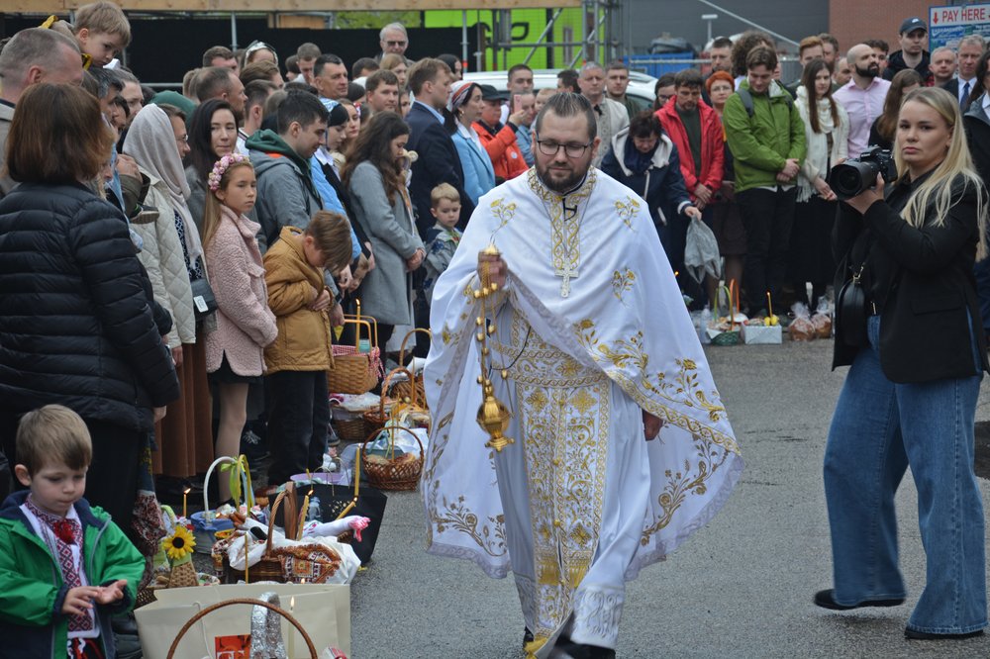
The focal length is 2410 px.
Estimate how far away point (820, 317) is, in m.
21.93
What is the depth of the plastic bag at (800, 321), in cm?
2184.7
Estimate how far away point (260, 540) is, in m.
9.75
